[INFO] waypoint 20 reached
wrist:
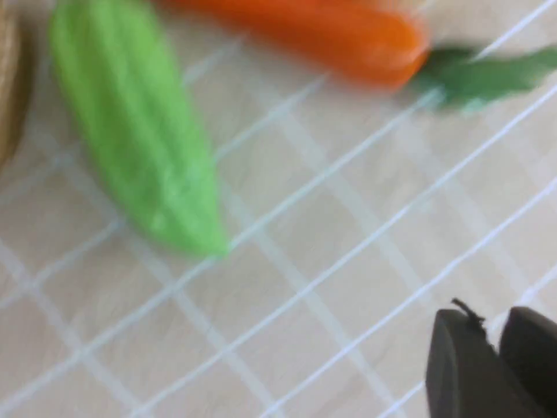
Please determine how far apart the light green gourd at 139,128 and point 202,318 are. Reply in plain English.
The distance separating the light green gourd at 139,128 and point 202,318 is roughly 3.7in.
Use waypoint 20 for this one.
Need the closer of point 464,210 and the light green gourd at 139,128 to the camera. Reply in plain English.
In the comparison between point 464,210 and the light green gourd at 139,128, the closer to the camera is the light green gourd at 139,128.
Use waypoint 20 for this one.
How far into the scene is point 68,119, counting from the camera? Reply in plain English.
Point 68,119 appears at a camera distance of 9.4in.
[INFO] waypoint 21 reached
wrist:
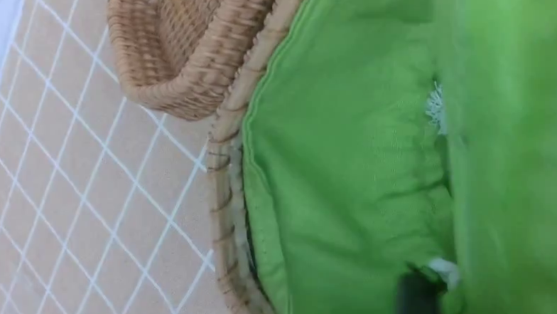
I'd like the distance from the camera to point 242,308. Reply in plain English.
From where the picture was taken, point 242,308 is about 8.4in away.
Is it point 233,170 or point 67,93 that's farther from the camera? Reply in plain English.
Between point 233,170 and point 67,93, the one lying at greater depth is point 67,93.
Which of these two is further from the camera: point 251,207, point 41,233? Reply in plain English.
Given point 251,207 and point 41,233, the farther one from the lens is point 41,233.
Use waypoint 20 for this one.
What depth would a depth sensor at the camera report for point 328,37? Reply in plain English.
The depth of point 328,37 is 9.3in.
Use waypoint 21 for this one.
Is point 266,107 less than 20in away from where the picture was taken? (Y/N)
Y
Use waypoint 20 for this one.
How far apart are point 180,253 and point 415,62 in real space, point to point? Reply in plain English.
Point 180,253 and point 415,62 sit about 5.5in from each other.
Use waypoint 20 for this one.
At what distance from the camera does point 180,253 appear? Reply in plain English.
Point 180,253 lies at roughly 9.6in from the camera.
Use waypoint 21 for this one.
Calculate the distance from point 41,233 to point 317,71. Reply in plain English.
Measured point to point, point 41,233 and point 317,71 are 15.2in apart.
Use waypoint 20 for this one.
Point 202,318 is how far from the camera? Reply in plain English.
In camera coordinates, point 202,318 has a depth of 9.7in.
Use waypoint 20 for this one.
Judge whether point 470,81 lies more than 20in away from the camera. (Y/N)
N
